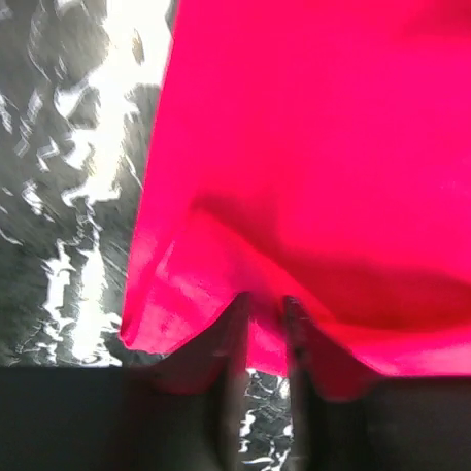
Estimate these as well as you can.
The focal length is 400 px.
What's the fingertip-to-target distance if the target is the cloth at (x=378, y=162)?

It's 73 mm.

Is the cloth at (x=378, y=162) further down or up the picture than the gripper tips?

In the picture, the cloth at (x=378, y=162) appears further up.

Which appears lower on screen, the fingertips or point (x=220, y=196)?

In the 2D image, the fingertips appear lower than point (x=220, y=196).

